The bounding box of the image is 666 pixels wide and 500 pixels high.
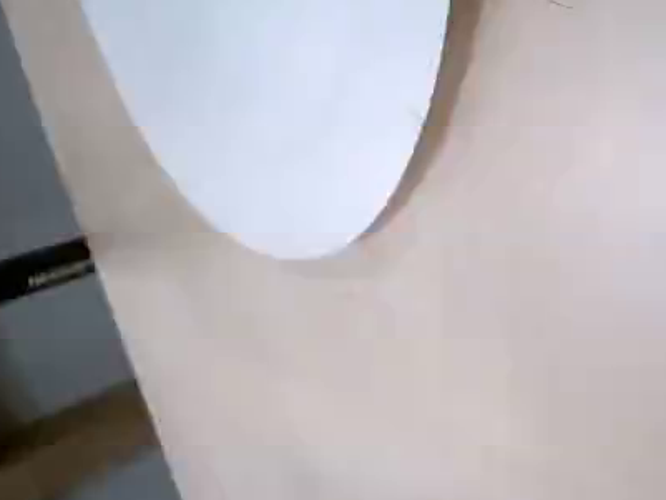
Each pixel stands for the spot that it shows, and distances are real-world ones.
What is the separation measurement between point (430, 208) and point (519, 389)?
0.046m

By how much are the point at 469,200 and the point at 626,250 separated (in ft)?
0.111

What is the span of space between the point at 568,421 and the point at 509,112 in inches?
2.61

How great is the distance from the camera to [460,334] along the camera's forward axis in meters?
0.137

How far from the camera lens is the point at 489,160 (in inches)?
4.59

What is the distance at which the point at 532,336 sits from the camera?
0.399 feet

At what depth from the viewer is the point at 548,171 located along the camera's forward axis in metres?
0.108

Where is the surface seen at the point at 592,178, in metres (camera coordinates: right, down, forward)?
(0.046, -0.012, 0.102)

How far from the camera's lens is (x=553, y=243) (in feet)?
0.365

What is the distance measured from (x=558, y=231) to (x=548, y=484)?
6.4 cm

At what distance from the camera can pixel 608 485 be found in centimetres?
11.9

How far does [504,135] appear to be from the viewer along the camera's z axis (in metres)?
0.113

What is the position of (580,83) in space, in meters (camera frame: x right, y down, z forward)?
(0.041, -0.027, 0.099)

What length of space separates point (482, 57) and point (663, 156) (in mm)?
37

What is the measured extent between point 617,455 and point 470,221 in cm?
5.8

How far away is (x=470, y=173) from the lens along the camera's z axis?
0.121 m

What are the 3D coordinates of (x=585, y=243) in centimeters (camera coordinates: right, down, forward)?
(4.7, -0.1, 10.6)

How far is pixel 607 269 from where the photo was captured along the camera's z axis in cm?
10.5
